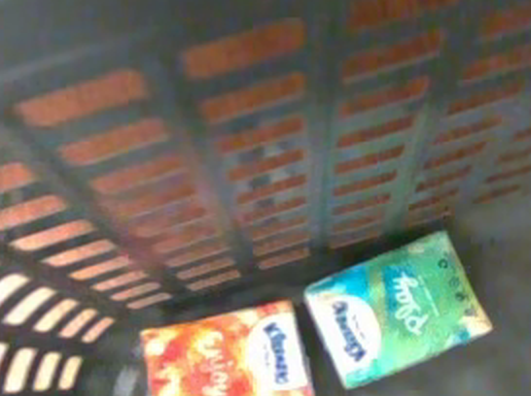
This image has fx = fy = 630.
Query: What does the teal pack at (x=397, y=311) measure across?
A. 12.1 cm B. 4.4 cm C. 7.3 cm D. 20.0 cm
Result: C
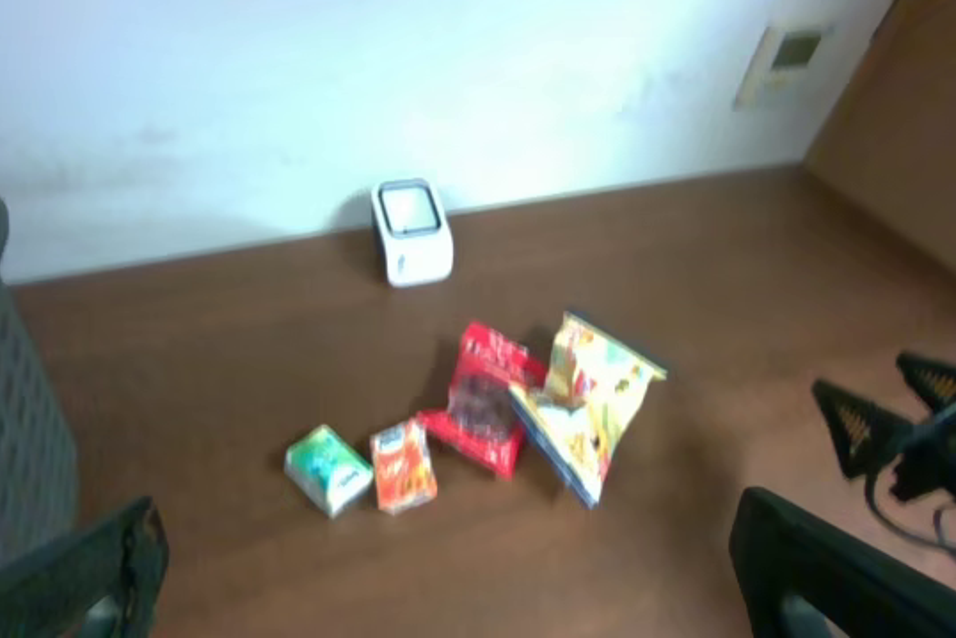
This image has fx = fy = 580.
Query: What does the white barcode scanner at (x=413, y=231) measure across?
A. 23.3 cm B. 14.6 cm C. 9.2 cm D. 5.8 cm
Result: C
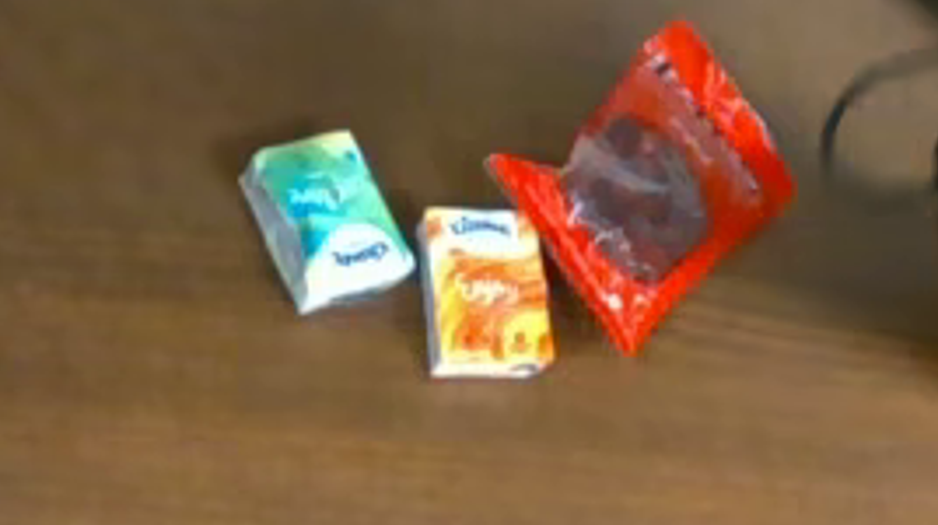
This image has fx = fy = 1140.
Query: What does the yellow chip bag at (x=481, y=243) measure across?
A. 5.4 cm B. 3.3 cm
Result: A
